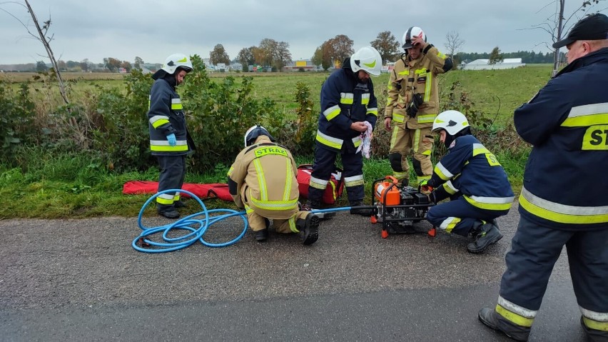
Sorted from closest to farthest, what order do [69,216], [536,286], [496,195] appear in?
[536,286]
[496,195]
[69,216]

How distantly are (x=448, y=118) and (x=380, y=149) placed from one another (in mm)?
2987

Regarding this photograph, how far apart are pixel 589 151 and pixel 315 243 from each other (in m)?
2.61

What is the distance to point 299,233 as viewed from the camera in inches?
166

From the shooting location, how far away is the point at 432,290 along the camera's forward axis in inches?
124

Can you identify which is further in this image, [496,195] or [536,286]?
[496,195]

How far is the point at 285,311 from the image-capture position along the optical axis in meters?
2.88

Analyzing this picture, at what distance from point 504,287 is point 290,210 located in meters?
2.13

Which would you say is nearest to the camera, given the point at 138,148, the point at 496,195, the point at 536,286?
the point at 536,286

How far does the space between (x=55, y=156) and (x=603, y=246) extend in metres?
7.82

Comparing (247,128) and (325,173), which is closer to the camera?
(325,173)

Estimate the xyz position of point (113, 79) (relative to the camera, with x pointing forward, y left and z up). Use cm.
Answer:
(965, 497, 239)

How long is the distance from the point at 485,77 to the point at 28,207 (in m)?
31.3

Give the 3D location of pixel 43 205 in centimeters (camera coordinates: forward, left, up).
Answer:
(500, 352, -47)

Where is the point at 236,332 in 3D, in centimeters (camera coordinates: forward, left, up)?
(266, 48, -116)

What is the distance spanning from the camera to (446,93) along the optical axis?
7730 millimetres

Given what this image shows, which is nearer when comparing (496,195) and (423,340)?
(423,340)

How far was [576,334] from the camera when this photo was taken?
263cm

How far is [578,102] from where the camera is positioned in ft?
7.25

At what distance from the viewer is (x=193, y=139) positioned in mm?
6086

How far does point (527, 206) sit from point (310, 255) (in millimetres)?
2039

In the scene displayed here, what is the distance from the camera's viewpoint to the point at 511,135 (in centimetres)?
747

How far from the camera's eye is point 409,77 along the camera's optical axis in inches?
216
